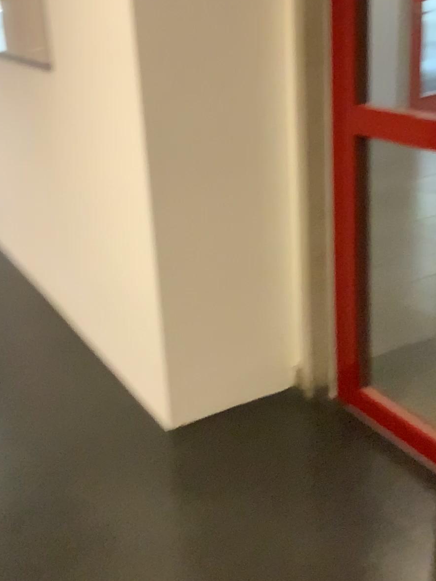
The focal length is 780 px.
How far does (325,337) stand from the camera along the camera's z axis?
2.78 metres

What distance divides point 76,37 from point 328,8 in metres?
0.83

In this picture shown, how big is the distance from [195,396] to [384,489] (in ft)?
2.41

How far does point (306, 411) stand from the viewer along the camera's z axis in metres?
2.89

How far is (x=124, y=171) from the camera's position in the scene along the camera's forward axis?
8.15ft

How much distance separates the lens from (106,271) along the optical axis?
2.81 metres

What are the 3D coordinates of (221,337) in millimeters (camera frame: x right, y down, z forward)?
(11, 166, 2809)

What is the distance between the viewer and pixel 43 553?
229 cm

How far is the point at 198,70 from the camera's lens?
2.42 metres

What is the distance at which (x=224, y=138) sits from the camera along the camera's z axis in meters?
2.55

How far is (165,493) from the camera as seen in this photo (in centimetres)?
251

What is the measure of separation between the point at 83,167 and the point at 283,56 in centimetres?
80

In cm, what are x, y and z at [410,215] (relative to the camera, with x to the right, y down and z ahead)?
(74, -29, 302)

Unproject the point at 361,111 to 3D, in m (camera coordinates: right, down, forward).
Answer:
(0.43, -0.53, 2.30)

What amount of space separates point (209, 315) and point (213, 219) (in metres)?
0.35

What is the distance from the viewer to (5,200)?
3808mm

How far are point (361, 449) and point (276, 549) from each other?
546mm
